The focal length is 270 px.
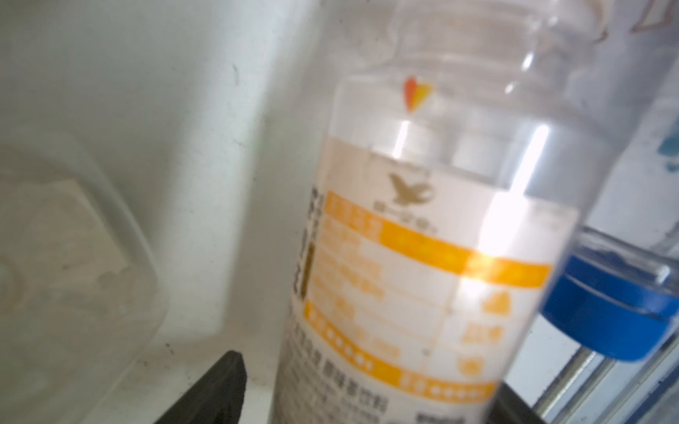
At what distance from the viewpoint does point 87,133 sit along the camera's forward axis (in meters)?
0.08

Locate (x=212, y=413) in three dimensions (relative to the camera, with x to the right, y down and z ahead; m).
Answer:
(-0.035, 0.053, 0.075)

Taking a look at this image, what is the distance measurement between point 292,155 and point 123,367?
10.2 centimetres

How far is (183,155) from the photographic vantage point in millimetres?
84

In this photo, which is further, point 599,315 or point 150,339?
point 150,339

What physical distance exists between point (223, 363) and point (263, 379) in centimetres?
3.6

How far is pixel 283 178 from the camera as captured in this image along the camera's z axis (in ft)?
0.29

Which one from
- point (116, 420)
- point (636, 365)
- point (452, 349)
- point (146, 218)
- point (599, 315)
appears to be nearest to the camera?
point (452, 349)

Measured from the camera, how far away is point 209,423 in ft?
0.24

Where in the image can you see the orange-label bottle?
[424,267]

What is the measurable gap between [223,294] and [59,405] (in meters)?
0.08

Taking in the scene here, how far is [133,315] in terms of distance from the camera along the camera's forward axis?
3.89 inches

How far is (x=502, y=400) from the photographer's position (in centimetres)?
6.7

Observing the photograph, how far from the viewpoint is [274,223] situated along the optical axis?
94 millimetres

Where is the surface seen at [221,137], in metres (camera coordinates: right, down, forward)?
(-0.036, -0.021, 0.083)

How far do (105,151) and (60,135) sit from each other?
0.01m

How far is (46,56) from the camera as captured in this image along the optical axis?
74 mm

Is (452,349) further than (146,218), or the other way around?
(146,218)
